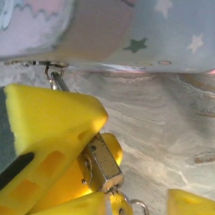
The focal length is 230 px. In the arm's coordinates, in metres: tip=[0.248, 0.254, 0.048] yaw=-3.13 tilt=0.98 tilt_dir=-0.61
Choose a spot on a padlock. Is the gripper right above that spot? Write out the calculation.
Padlock: pixel (100, 162)
Where the gripper would land: (136, 202)
Gap right in the image ≈ -0.009 m
Gap up in the image ≈ 0.017 m
Image right, in the arm's axes = (cos(yaw), sin(yaw)) = (cos(-3.13), sin(-3.13)) = (-1.000, -0.012)
Image up, in the arm's axes = (-sin(yaw), cos(yaw)) = (0.012, -1.000)
Move = gap right × image right + gap up × image up = -0.009 × (-1.000, -0.012) + 0.017 × (0.012, -1.000) = (0.009, -0.017) m
New position = tip + move = (0.248, 0.254) + (0.009, -0.017) = (0.257, 0.237) m
Distance to move = √(0.009² + (-0.017)²) = 0.019 m
Lined up (within 0.02 m)? 0.019 < 0.02, so yes
